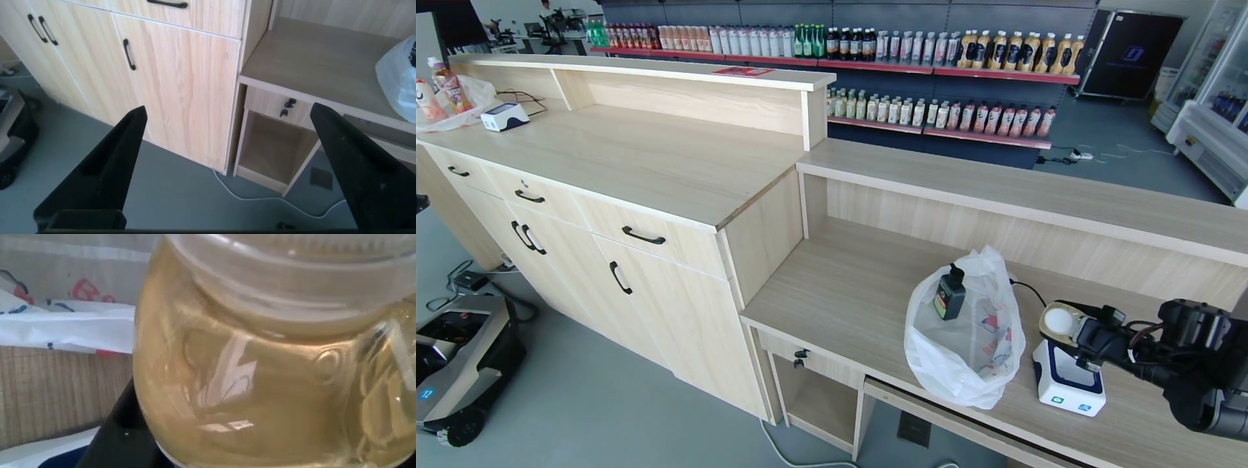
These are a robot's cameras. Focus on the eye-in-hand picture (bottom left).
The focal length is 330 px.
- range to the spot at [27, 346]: 0.208 metres.
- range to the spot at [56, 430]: 0.212 metres.
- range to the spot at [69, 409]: 0.219 metres.
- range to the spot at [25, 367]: 0.207 metres.
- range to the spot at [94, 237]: 0.260 metres.
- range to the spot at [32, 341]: 0.200 metres.
